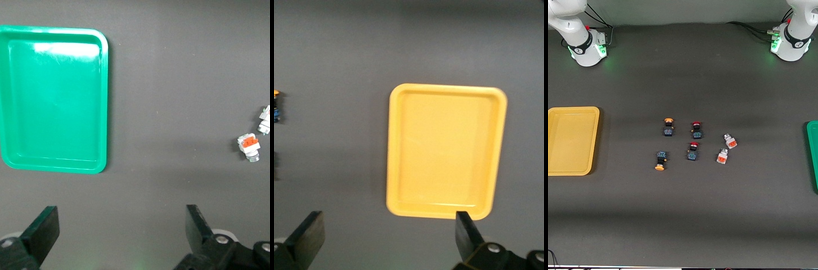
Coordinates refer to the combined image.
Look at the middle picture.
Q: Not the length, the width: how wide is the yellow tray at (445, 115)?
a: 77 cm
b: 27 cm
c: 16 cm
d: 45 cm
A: b
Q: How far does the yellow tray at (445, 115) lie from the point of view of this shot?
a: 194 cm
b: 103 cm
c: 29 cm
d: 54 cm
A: d
